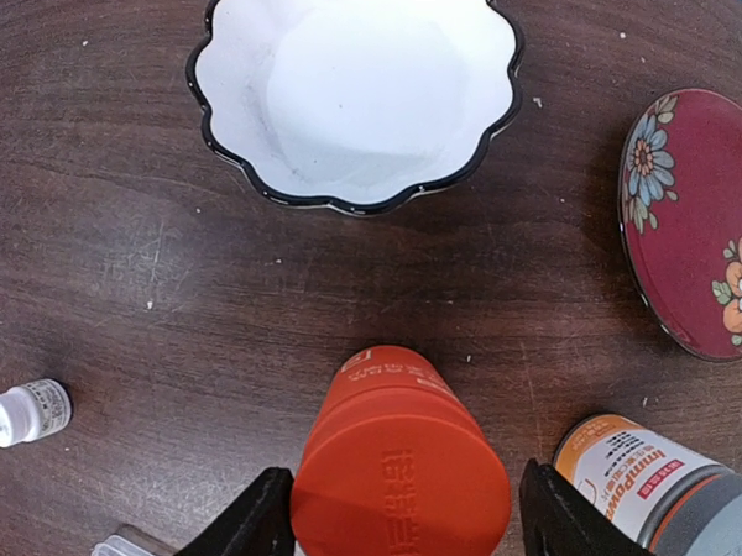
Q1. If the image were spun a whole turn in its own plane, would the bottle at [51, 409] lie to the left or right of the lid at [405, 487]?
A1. Left.

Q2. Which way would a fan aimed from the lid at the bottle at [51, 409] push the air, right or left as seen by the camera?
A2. Left.

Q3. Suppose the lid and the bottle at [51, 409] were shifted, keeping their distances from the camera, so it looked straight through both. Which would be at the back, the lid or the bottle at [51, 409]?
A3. The bottle.

